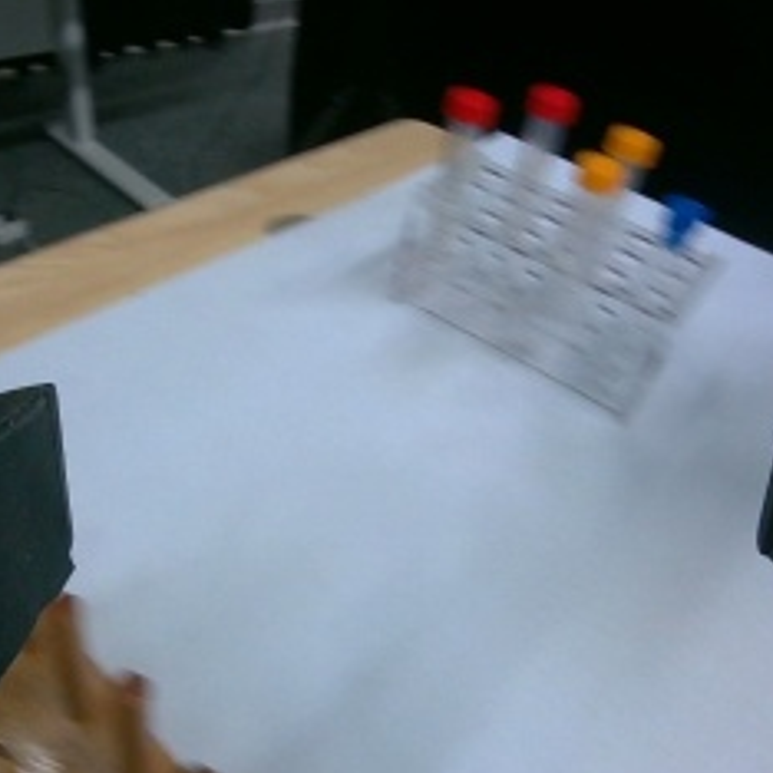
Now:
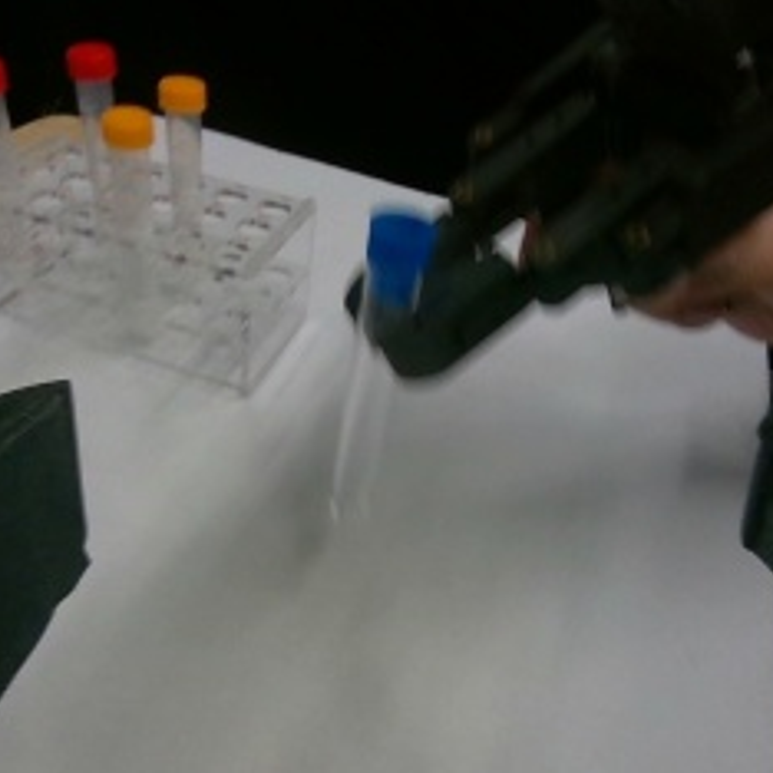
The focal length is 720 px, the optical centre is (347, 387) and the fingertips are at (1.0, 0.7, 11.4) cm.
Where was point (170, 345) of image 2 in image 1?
[562, 361]
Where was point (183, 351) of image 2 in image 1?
[574, 369]
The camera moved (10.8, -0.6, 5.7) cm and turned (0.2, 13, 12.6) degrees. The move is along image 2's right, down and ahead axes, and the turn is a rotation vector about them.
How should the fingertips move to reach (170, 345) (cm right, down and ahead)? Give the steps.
Same point in image 1: (562, 361)
Lens distortion: small
With the camera's turn undone = (562, 361) rotated by (-0.2, -13, -12.6) degrees = (384, 337)
Shift in x = 384 − 170 = 214 px
Pixels from centre = 384 − 347 = 37 px
Depth = (focal length × move right − pixels from centre × move ahead) ÷ shift = (720 × 10.8 − 37 × 5.7) ÷ 214 = (7776 − 210.9) ÷ 214 = 7565.1 ÷ 214 = 35.4 cm
Right of the camera = (x − centre x) × depth ÷ focal length = (170 − 347) × 35.4 ÷ 720 = -8.7 cm
Down from the camera = (y − centre y) × depth ÷ focal length = (345 − 387) × 35.4 ÷ 720 = -2.1 cm
From the fingertips = (right, down, depth) − fingertips = (-8.7, -2.1, 35.4) − (1.0, 0.7, 11.4) = (-9.7, -2.8, 24.0) cm
Between the fingers? no
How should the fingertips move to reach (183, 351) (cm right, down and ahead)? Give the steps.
Same point in image 1: (574, 369)
Lens distortion: small
With the camera's turn undone = (574, 369) rotated by (-0.2, -13, -12.6) degrees = (396, 343)
Shift in x = 396 − 183 = 213 px
Pixels from centre = 396 − 347 = 49 px
Depth = (focal length × move right − pixels from centre × move ahead) ÷ shift = (720 × 10.8 − 49 × 5.7) ÷ 213 = (7776 − 279.3) ÷ 213 = 7496.7 ÷ 213 = 35.2 cm
Right of the camera = (x − centre x) × depth ÷ focal length = (183 − 347) × 35.2 ÷ 720 = -8.0 cm
Down from the camera = (y − centre y) × depth ÷ focal length = (351 − 387) × 35.2 ÷ 720 = -1.8 cm
From the fingertips = (right, down, depth) − fingertips = (-8.0, -1.8, 35.2) − (1.0, 0.7, 11.4) = (-9.0, -2.5, 23.8) cm
Between the fingers? no
